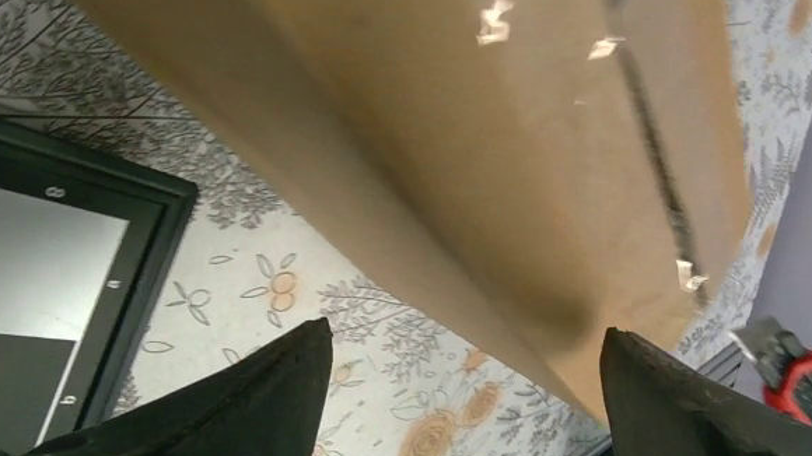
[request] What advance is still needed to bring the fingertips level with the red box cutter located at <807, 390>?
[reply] Approximately 0.033 meters.
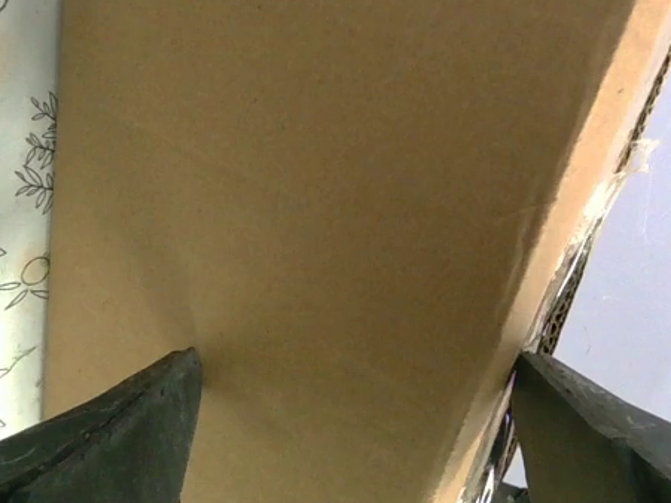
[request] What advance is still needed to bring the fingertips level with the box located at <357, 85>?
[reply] Approximately 0.015 meters.
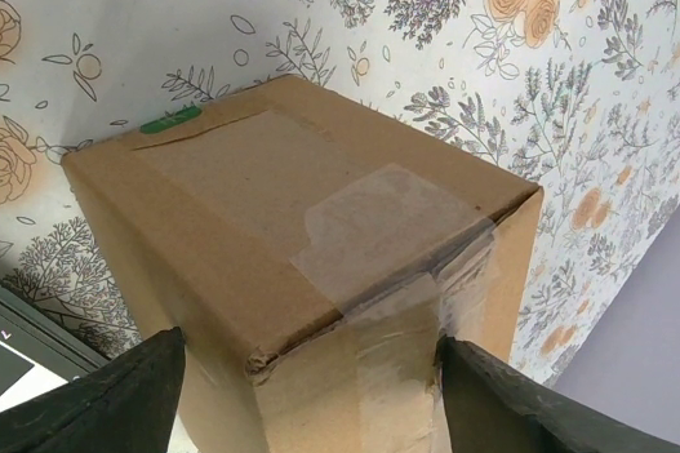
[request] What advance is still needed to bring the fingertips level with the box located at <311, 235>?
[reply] Approximately 0.012 meters.
